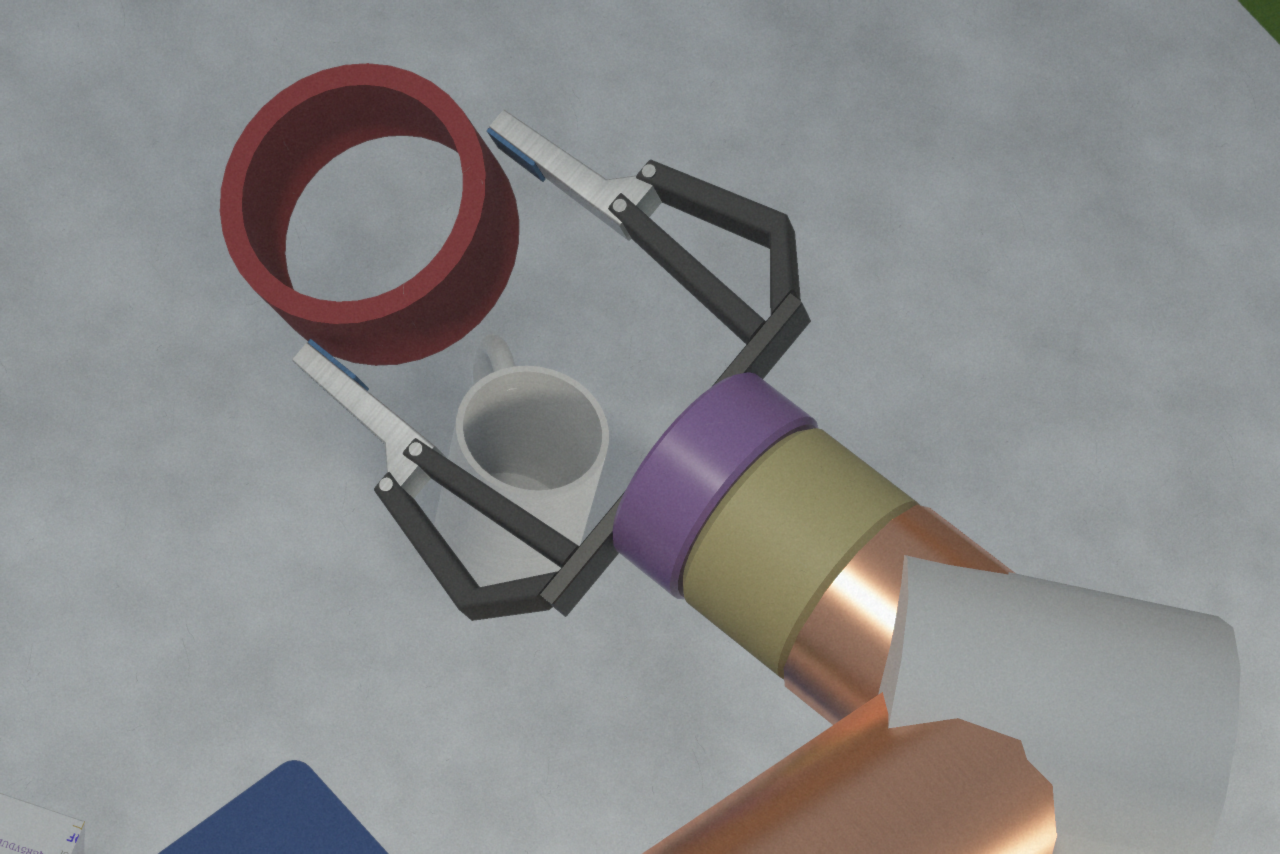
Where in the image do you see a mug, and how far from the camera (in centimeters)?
(523,451), 139.8 centimeters

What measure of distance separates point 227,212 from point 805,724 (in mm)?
443

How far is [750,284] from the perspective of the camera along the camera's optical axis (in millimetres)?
1498

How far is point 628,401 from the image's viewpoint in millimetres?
1450

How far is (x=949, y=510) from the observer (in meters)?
1.446

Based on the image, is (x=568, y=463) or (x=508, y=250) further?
(x=568, y=463)

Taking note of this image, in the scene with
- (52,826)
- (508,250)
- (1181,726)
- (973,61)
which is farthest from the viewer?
(973,61)

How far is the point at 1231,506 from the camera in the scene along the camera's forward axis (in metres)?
1.473

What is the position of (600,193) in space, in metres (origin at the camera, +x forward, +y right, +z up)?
(1.032, -0.013, 0.077)

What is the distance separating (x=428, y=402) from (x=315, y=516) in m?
0.081

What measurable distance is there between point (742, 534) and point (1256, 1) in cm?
185.8

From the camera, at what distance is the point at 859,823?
886 mm

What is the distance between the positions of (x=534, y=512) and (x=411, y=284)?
315 mm

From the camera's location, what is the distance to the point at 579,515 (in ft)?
4.415

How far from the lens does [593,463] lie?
1.353 m

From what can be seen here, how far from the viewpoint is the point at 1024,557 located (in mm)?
1439

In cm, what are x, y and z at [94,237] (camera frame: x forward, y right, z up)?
(145.1, -25.4, 8.8)

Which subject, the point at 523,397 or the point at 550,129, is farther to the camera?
the point at 550,129
